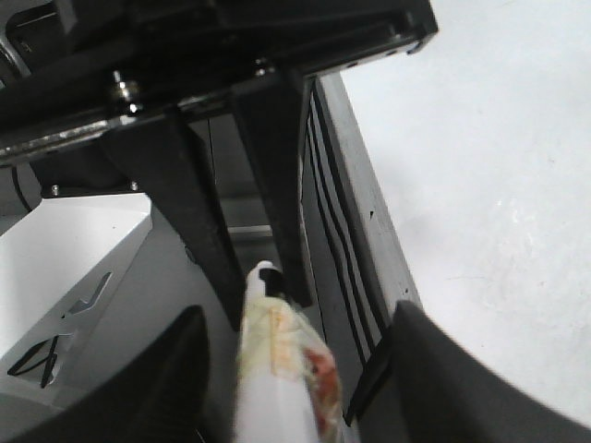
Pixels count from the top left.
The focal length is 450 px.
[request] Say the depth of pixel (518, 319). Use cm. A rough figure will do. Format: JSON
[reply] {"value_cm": 22}
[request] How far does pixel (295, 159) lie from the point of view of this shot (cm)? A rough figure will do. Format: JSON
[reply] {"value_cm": 13}
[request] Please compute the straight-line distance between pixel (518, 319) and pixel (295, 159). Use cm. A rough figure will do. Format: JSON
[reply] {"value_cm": 15}
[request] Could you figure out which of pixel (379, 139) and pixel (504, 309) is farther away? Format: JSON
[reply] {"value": "pixel (379, 139)"}
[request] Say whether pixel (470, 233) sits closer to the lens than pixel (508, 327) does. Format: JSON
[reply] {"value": false}
